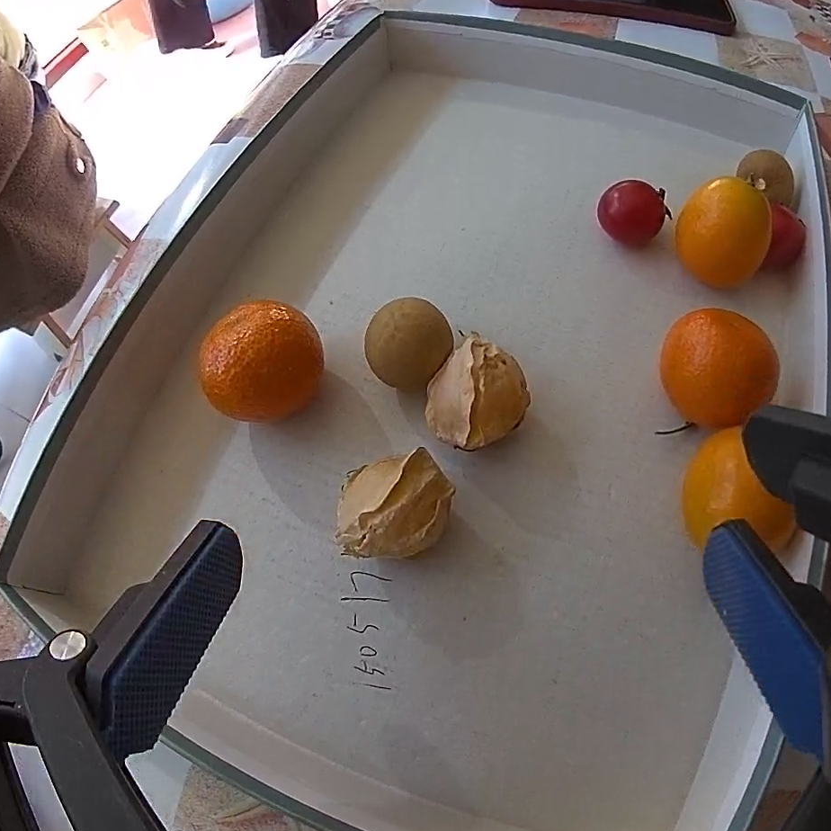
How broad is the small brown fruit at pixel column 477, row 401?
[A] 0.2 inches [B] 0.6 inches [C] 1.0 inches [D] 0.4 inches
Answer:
C
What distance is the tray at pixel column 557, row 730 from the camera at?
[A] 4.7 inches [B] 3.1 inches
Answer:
A
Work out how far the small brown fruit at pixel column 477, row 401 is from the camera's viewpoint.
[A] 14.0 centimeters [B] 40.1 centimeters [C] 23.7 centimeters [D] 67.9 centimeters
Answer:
A
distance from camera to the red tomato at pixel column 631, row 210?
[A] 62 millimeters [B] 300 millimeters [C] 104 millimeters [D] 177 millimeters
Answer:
D
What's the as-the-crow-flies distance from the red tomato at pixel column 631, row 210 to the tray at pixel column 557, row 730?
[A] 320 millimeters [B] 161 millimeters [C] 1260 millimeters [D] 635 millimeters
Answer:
B
